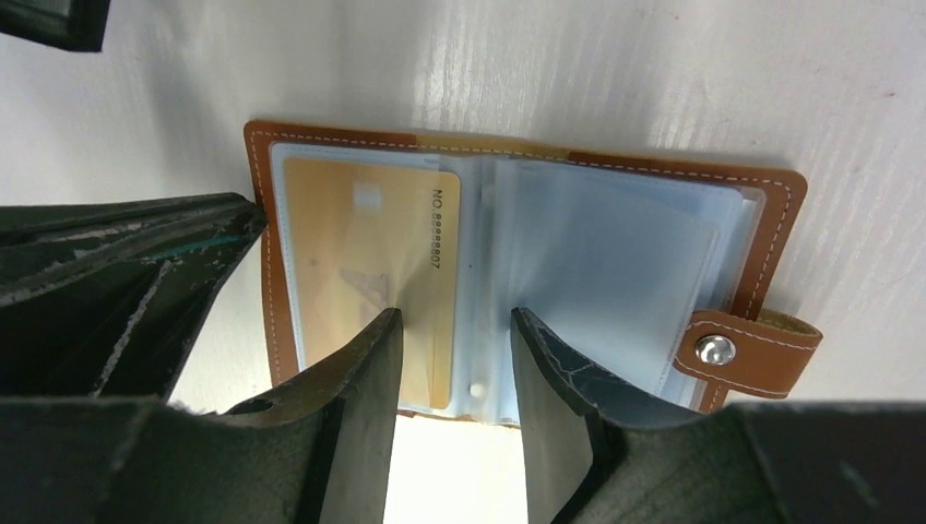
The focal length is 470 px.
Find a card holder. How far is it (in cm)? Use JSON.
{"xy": [535, 185], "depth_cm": 13.3}
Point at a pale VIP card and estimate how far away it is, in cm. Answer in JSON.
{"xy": [375, 213], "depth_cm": 14.4}
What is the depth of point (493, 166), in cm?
13.3
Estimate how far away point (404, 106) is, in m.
0.136
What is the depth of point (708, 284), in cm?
13.4
